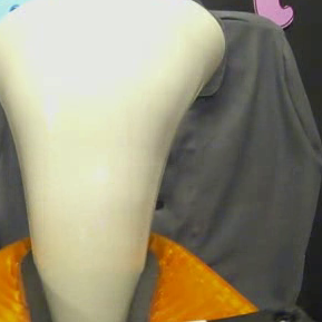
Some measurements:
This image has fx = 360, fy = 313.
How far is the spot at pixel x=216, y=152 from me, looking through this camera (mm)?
About 453 mm

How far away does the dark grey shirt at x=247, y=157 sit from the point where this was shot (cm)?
About 46.5 cm

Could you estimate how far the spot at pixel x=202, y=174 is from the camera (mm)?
About 450 mm

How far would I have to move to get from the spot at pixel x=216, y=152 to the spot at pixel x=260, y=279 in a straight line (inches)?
About 9.1 in

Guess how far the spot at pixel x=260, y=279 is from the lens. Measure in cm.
About 48.4 cm

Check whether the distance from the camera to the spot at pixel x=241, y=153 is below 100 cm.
Yep

